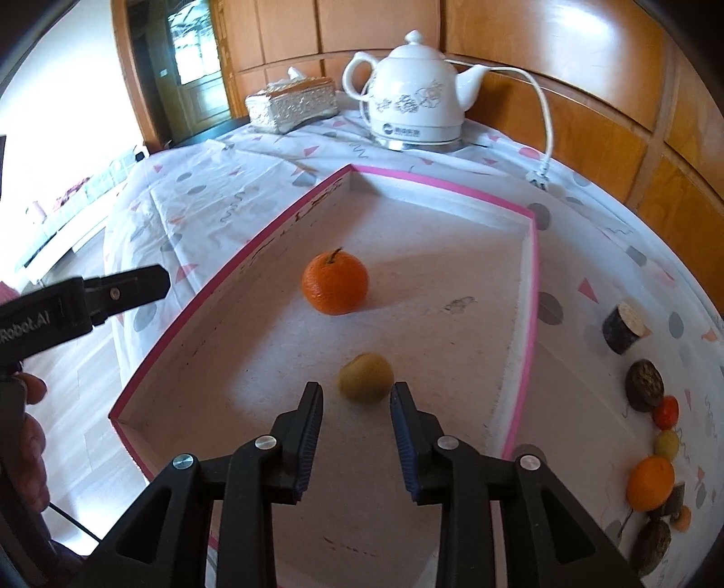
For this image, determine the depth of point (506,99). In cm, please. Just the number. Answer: 29.7
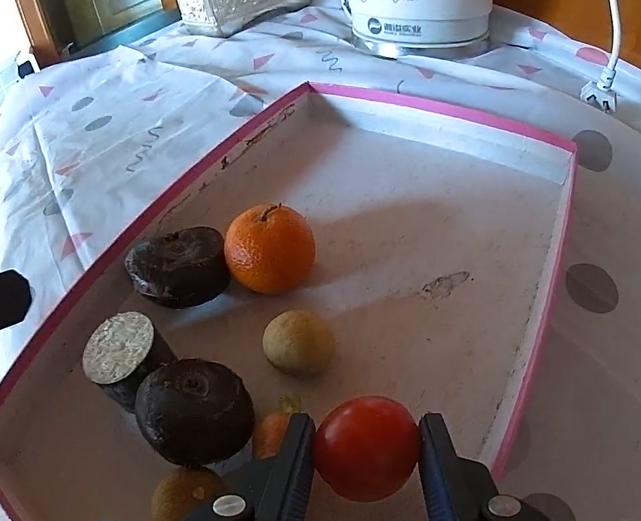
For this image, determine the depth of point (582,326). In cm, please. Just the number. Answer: 16.2
